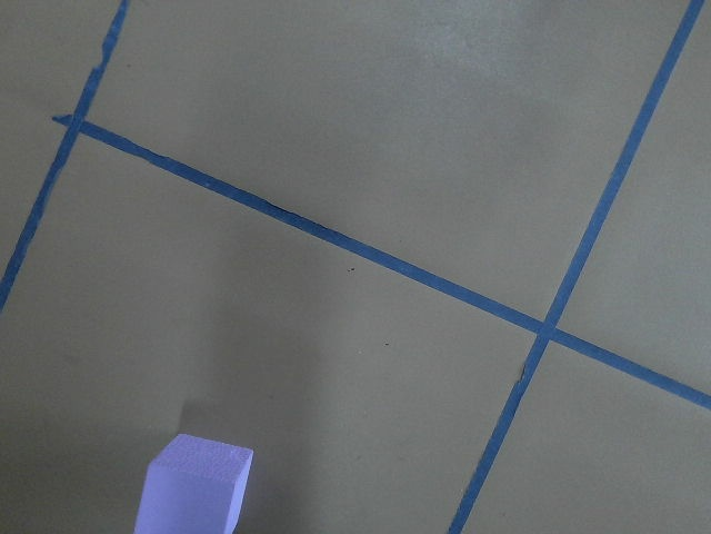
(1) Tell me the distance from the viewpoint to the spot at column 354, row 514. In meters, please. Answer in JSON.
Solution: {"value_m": 0.405}
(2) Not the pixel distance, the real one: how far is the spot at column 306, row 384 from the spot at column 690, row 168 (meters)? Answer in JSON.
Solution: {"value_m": 0.342}
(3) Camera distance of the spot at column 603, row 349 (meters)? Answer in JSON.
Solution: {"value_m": 0.401}
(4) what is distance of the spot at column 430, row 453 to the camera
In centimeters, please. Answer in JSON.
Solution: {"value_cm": 40.4}
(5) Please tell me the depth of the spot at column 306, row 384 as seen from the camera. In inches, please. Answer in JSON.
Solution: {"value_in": 15.8}
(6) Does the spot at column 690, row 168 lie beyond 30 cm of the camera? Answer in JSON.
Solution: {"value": true}
